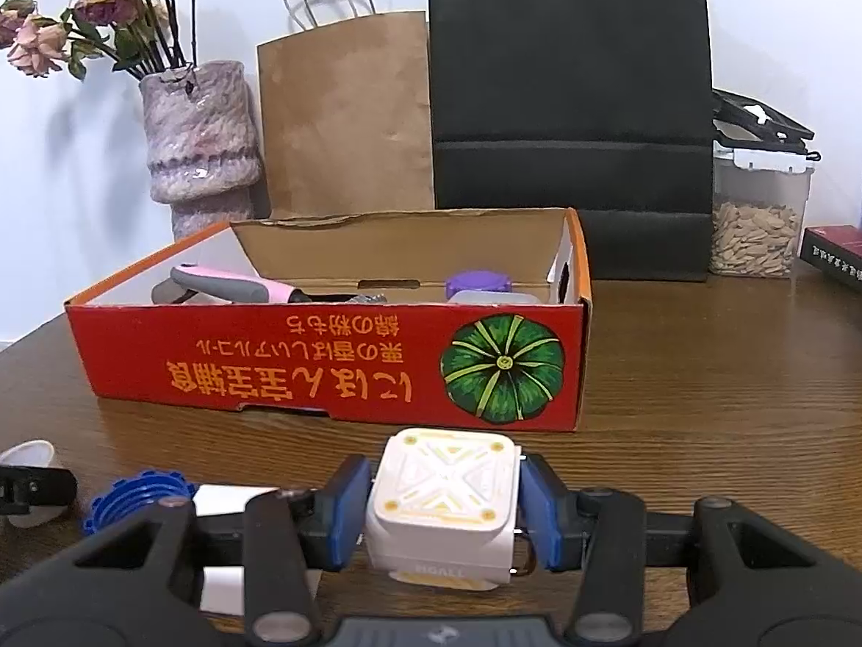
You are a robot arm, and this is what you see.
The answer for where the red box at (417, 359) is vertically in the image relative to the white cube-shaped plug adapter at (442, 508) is up.
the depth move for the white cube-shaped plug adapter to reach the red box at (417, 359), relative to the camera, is farther
